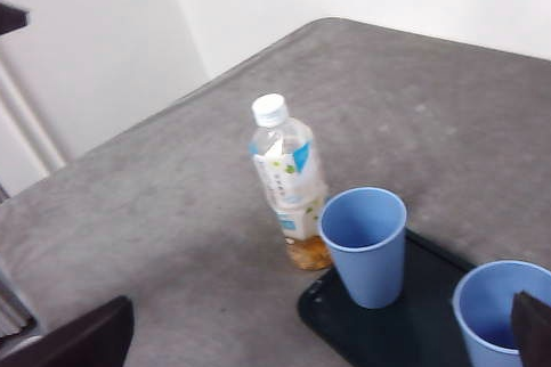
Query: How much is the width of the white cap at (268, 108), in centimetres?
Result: 3.0 centimetres
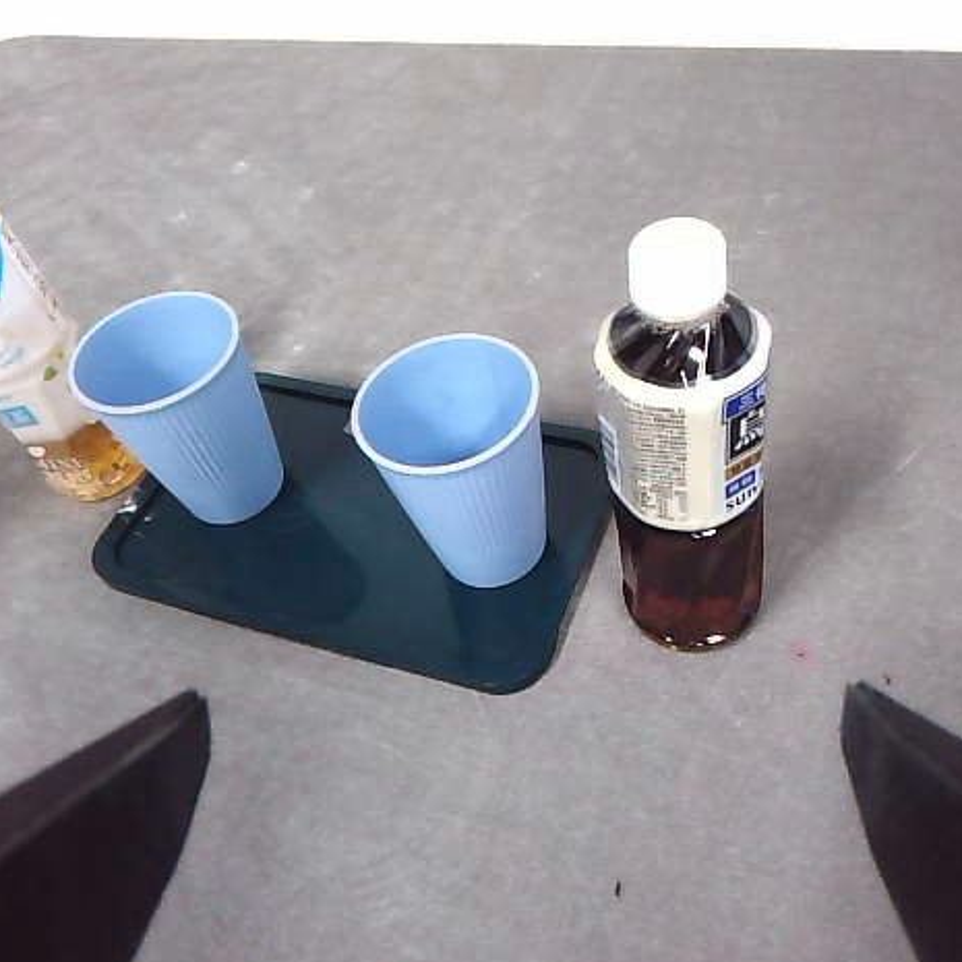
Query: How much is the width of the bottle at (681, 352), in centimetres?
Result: 5.8 centimetres
